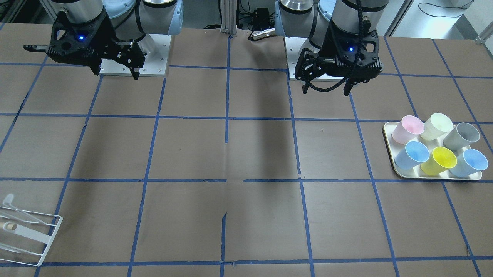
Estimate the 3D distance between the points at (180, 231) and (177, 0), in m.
0.758
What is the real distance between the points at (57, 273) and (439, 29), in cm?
332.3
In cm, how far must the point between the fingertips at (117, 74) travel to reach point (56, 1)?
21.8
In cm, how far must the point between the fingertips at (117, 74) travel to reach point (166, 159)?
33.6
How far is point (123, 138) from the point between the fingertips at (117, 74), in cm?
34.1
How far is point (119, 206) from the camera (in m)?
0.796
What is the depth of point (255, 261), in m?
0.738
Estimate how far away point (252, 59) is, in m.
1.122
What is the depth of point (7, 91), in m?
0.986
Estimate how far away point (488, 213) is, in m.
0.834
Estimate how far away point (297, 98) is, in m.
1.034
